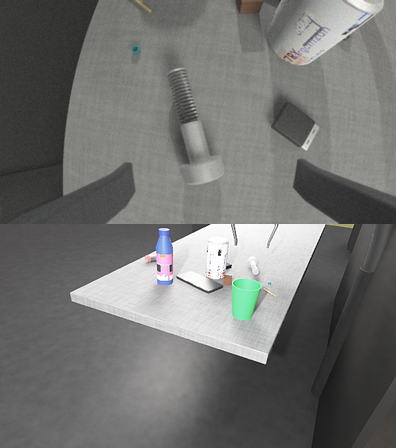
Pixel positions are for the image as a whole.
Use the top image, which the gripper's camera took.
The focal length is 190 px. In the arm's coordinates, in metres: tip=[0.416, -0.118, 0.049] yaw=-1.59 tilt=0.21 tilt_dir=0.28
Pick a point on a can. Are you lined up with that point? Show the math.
Can: at (315, 26)
Spot straight below the gripper: (216, 166)
Error right in the image ≈ 0.075 m
Error up in the image ≈ 0.102 m
Image right, in the arm's axes = (cos(yaw), sin(yaw)) = (cos(-1.59), sin(-1.59)) = (-0.019, -1.000)
Image up, in the arm's axes = (-sin(yaw), cos(yaw)) = (1.000, -0.019)
Move = error right × image right + error up × image up = 0.075 × (-0.019, -1.000) + 0.102 × (1.000, -0.019) = (0.101, -0.077) m
New position = tip + move = (0.416, -0.118) + (0.101, -0.077) = (0.517, -0.195) m
Length of the move = √(0.101² + (-0.077)²) = 0.127 m
Lined up (within 0.02 m)? 0.127 ≥ 0.02, so no
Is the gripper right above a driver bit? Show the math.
Driver bit: at (143, 6)
Spot straight below the gripper: (216, 166)
Error right in the image ≈ -0.083 m
Error up in the image ≈ 0.180 m
Image right, in the arm's axes = (cos(yaw), sin(yaw)) = (cos(-1.59), sin(-1.59)) = (-0.019, -1.000)
Image up, in the arm's axes = (-sin(yaw), cos(yaw)) = (1.000, -0.019)
Move = error right × image right + error up × image up = -0.083 × (-0.019, -1.000) + 0.180 × (1.000, -0.019) = (0.182, 0.080) m
New position = tip + move = (0.416, -0.118) + (0.182, 0.080) = (0.598, -0.038) m
Length of the move = √(0.182² + 0.080²) = 0.199 m
Lined up (within 0.02 m)? 0.199 ≥ 0.02, so no
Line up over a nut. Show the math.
Nut: at (134, 48)
Spot straight below the gripper: (216, 166)
Error right in the image ≈ -0.089 m
Error up in the image ≈ 0.122 m
Image right, in the arm's axes = (cos(yaw), sin(yaw)) = (cos(-1.59), sin(-1.59)) = (-0.019, -1.000)
Image up, in the arm's axes = (-sin(yaw), cos(yaw)) = (1.000, -0.019)
Move = error right × image right + error up × image up = -0.089 × (-0.019, -1.000) + 0.122 × (1.000, -0.019) = (0.124, 0.087) m
New position = tip + move = (0.416, -0.118) + (0.124, 0.087) = (0.540, -0.031) m
Length of the move = √(0.124² + 0.087²) = 0.151 m
Lined up to begin with (within 0.02 m)? 0.151 ≥ 0.02, so no
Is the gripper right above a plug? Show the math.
Plug: at (295, 126)
Spot straight below the gripper: (216, 166)
Error right in the image ≈ 0.079 m
Error up in the image ≈ 0.032 m
Image right, in the arm's axes = (cos(yaw), sin(yaw)) = (cos(-1.59), sin(-1.59)) = (-0.019, -1.000)
Image up, in the arm's axes = (-sin(yaw), cos(yaw)) = (1.000, -0.019)
Move = error right × image right + error up × image up = 0.079 × (-0.019, -1.000) + 0.032 × (1.000, -0.019) = (0.030, -0.080) m
New position = tip + move = (0.416, -0.118) + (0.030, -0.080) = (0.446, -0.198) m
Length of the move = √(0.030² + (-0.080)²) = 0.085 m
Lined up (within 0.02 m)? 0.085 ≥ 0.02, so no
